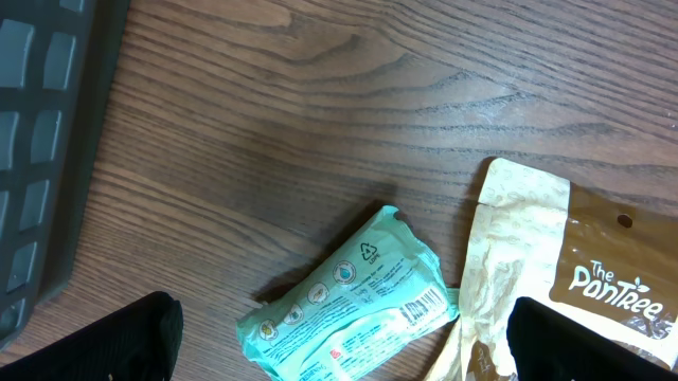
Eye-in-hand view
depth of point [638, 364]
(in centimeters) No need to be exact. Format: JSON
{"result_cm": 6}

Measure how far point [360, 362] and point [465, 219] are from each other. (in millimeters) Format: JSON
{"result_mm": 106}

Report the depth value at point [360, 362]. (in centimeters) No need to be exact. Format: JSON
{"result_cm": 21}

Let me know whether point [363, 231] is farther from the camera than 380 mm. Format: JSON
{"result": false}

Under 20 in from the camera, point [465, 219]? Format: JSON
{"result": true}

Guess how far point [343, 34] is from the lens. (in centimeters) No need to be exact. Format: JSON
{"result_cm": 19}

